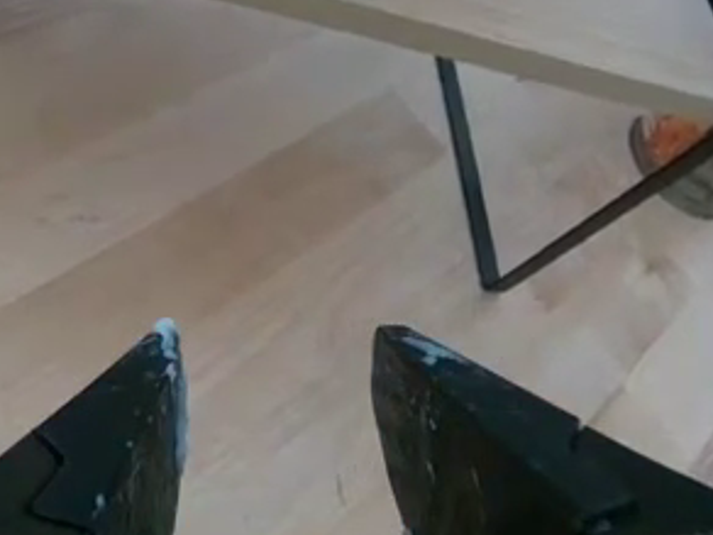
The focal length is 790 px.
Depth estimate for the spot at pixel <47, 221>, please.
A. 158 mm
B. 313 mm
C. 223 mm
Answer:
B
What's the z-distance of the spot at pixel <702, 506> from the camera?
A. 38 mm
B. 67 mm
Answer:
B
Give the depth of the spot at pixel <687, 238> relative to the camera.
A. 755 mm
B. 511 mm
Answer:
B
